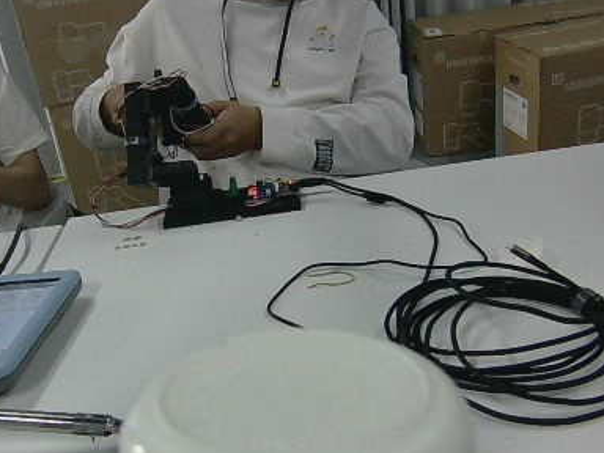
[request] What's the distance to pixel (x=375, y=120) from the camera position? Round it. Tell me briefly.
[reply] Estimated at 1.3 m.
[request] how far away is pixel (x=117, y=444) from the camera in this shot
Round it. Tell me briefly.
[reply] Maybe 0.6 m.
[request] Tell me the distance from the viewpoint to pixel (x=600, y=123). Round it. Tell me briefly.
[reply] Somewhere near 2.5 m.
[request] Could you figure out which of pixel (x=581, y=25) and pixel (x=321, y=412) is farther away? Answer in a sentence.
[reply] Pixel (x=581, y=25) is the more distant one.
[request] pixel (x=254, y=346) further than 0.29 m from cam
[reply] no
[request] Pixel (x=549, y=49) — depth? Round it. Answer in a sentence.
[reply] It's roughly 2.5 m from the lens.
